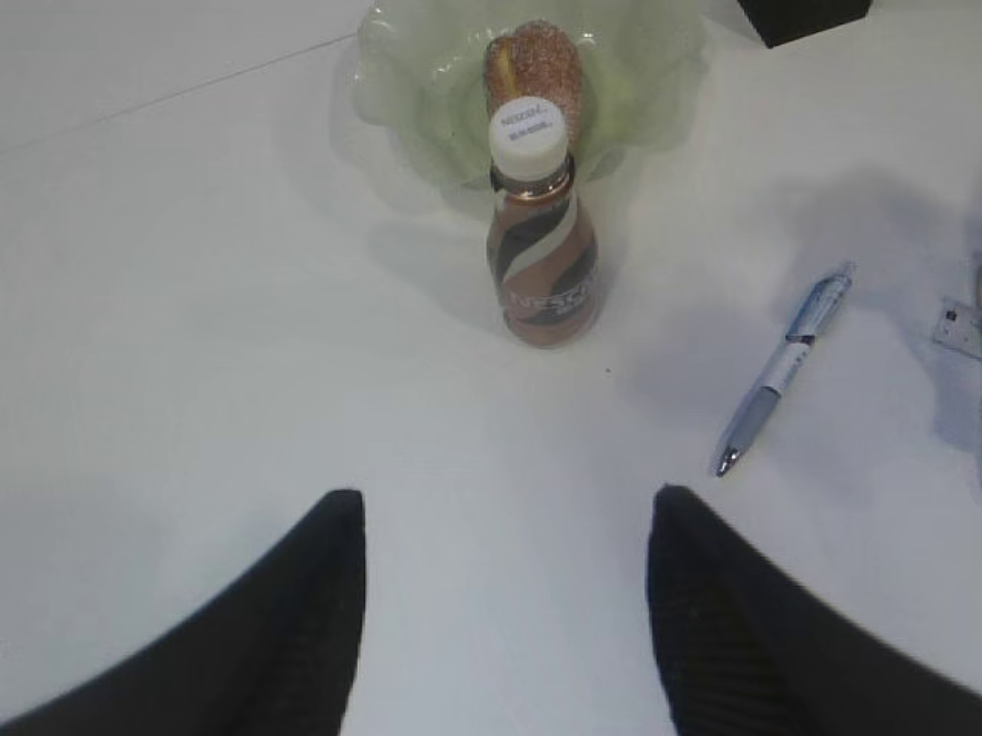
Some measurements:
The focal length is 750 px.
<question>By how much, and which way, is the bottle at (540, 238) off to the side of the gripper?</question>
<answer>right: 0.7 in</answer>
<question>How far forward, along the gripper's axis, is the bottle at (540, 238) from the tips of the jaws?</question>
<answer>9.4 in</answer>
